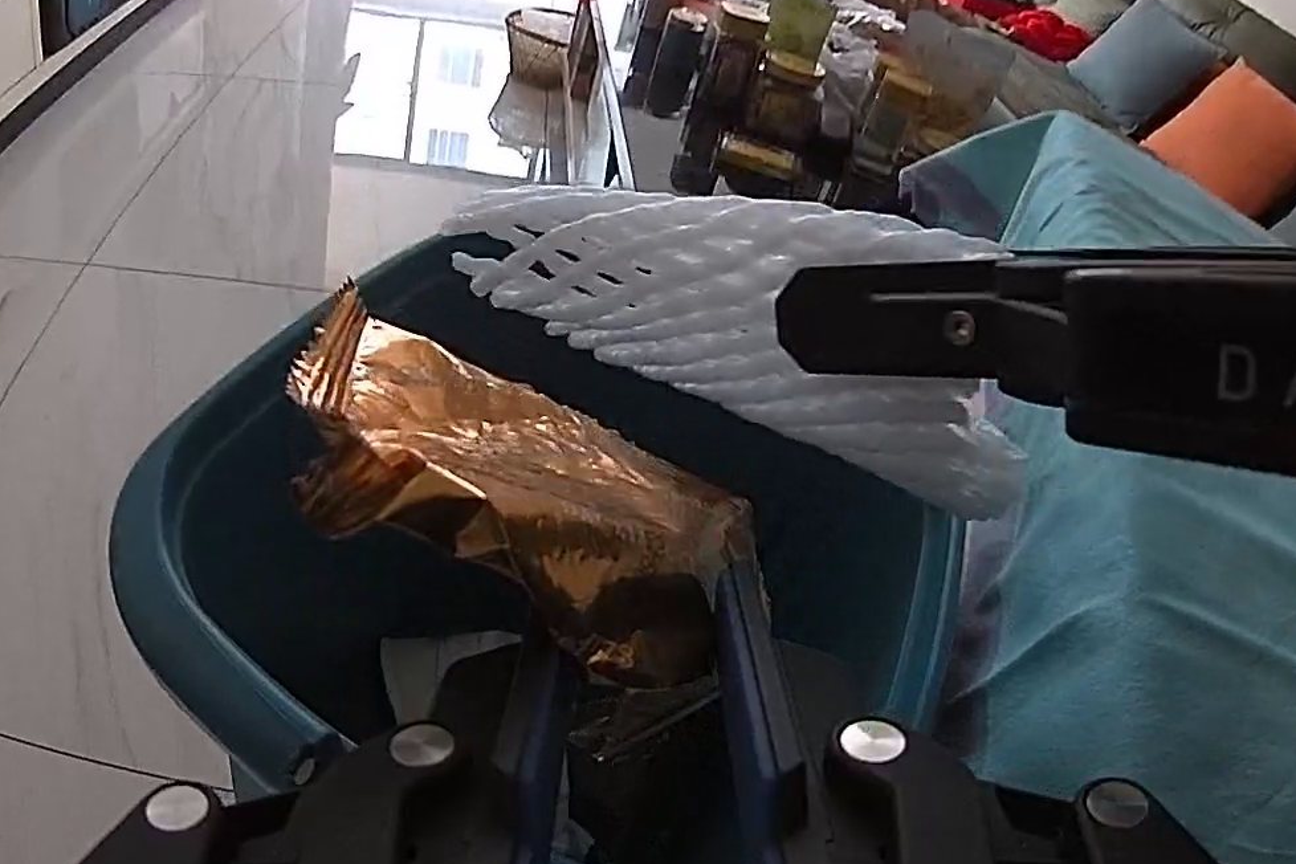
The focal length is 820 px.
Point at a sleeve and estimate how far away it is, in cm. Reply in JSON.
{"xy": [716, 308], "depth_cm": 15.3}
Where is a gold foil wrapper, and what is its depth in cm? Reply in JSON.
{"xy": [524, 513], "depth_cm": 9.6}
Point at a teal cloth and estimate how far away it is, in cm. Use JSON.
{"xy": [1166, 573], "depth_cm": 15.4}
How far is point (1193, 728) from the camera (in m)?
0.123
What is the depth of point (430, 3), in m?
2.306
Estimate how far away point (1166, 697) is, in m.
0.128
